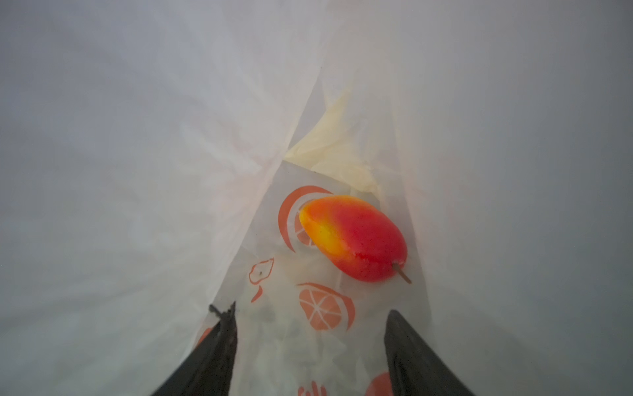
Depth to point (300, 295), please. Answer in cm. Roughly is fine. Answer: approximately 19 cm
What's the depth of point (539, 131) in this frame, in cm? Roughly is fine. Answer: approximately 17 cm
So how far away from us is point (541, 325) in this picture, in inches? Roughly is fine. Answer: approximately 5 in
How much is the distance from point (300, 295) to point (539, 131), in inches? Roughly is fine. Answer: approximately 9 in
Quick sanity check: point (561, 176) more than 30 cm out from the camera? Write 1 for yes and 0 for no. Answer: 0
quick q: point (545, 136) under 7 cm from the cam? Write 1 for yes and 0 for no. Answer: 0
